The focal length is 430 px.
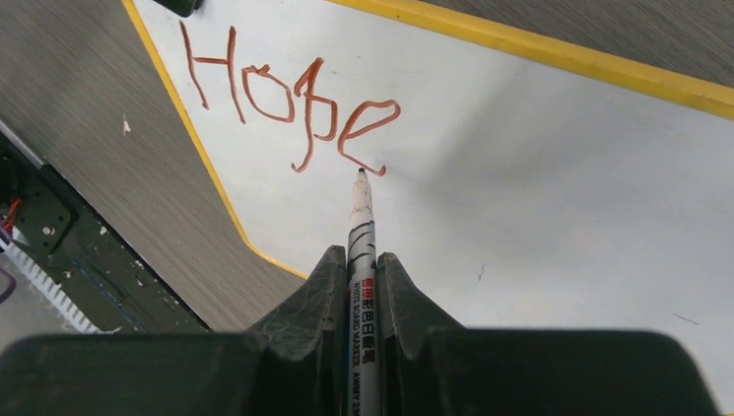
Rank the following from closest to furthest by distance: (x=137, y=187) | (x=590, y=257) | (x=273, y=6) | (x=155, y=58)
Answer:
(x=273, y=6), (x=590, y=257), (x=155, y=58), (x=137, y=187)

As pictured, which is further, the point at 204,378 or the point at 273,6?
the point at 273,6

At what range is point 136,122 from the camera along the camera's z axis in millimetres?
433

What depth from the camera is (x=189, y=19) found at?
176 millimetres

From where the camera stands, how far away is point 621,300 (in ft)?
0.66

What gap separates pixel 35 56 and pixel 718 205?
59.1 cm

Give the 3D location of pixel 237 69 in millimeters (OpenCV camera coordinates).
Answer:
(-57, -61, 188)

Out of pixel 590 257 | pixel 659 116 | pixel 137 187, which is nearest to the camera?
pixel 659 116

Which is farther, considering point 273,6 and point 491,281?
point 491,281

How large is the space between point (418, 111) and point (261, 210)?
0.16 metres

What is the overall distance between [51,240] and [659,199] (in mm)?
563

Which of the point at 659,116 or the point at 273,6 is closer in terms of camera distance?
the point at 659,116

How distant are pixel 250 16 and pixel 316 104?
0.04 metres

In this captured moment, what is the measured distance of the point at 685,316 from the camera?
0.626 feet

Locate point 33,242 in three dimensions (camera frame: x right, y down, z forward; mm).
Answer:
(-379, 39, 484)

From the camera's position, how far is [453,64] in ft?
0.46

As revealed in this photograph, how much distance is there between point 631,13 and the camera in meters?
0.30

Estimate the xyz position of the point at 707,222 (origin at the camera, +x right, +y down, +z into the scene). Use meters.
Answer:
(0.120, 0.005, 0.147)

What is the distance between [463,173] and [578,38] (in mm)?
212

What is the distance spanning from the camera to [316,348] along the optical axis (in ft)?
0.21

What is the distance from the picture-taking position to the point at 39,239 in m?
0.48

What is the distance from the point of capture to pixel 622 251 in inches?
6.92

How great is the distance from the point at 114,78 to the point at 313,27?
374 millimetres
